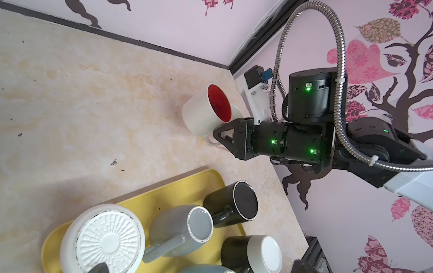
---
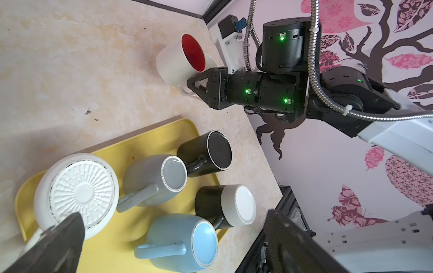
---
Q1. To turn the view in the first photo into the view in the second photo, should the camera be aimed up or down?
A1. Down

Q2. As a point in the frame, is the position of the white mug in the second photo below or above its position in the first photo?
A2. Above

